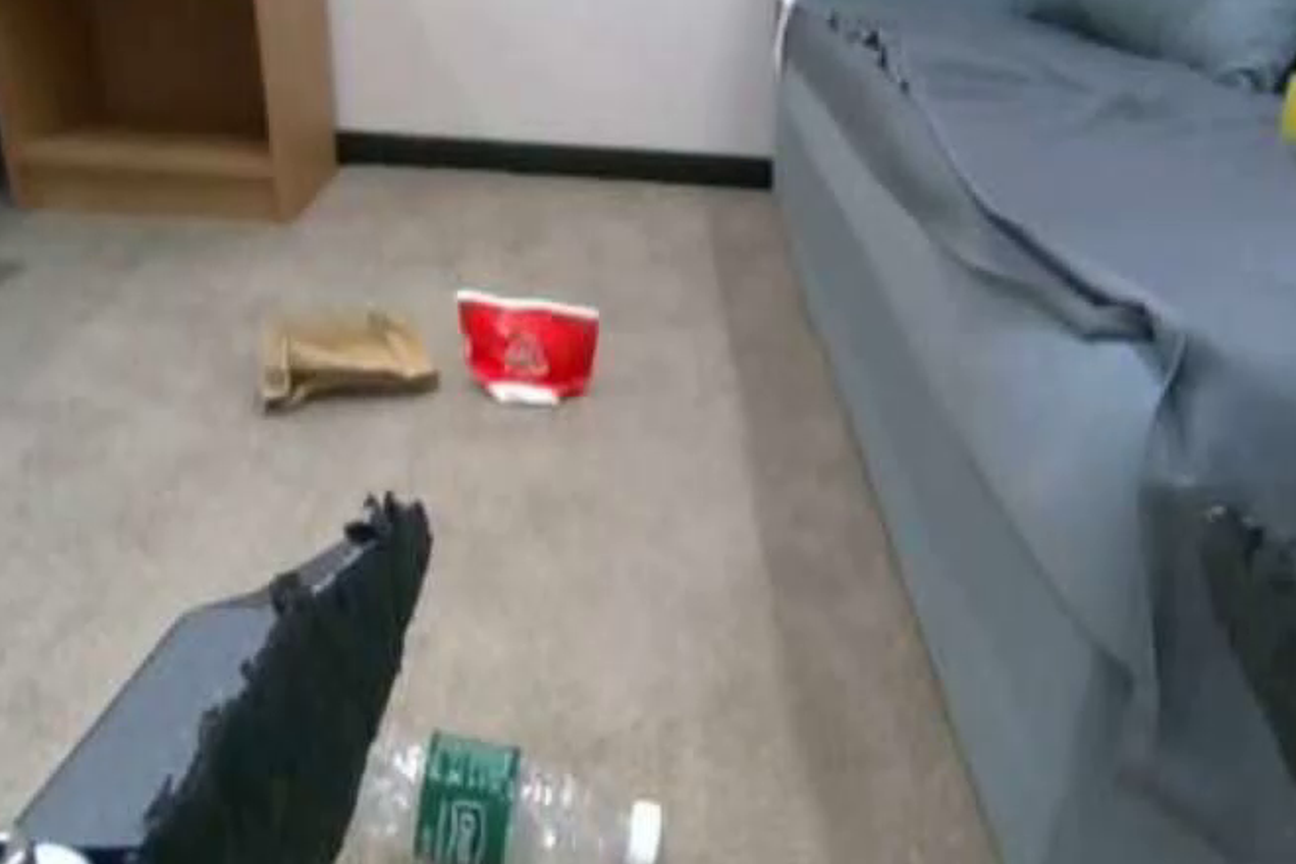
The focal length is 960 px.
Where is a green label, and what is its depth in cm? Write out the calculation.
Pixel: (468, 790)
Edges: (421, 797), (510, 812)
Apparent size = sqrt((510 - 421)^2 + (812 - 797)^2) = 90 px
Actual size: about 5.2 cm
Distance = focal length * actual size / apparent size = 960 * 5.2 / 90 = 55.5 cm
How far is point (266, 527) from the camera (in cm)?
87.2
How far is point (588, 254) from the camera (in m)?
1.516
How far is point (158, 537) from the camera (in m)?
0.847
